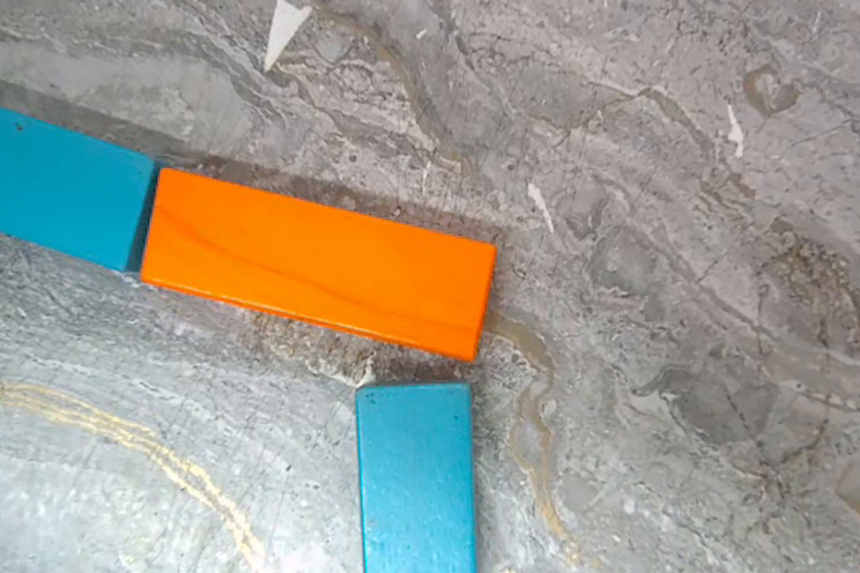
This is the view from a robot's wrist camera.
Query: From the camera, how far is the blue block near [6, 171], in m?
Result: 0.211
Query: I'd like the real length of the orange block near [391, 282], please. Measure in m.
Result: 0.091
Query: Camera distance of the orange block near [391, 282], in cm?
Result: 20.1
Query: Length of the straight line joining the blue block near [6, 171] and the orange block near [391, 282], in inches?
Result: 4.3
